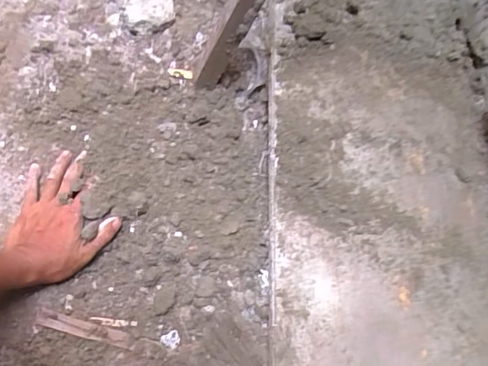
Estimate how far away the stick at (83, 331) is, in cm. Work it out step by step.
Endpoints: (36, 315), (132, 343)
Actual span ≈ 12.3 cm
Apparent span = sqrt((132 - 36)^2 + (343 - 315)^2) = 100 px
Focal length ≈ 460 px
Depth = focal length * actual span / apparent span = 460 * 12.3 / 100 = 56.6 cm
